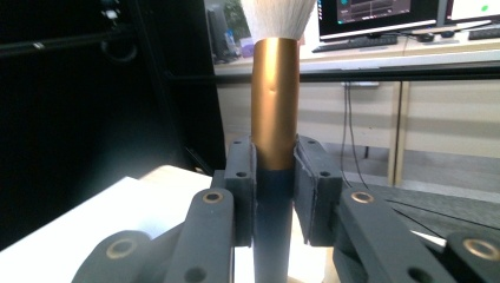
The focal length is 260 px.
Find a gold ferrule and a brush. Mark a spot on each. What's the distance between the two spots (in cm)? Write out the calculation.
Gold ferrule: at (275, 77), depth ≈ 9.0 cm
Brush: at (276, 17), depth ≈ 8.6 cm
Offset across the image ≈ 2.0 cm
Depth offset = 9.0 − 8.6 = 0.4 cm
Distance = √(offset across the image² + depth offset²) = √(2.0² + 0.4²) = 2.0 cm
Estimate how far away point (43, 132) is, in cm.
110.8
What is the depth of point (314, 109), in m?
1.43
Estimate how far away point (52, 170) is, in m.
1.15
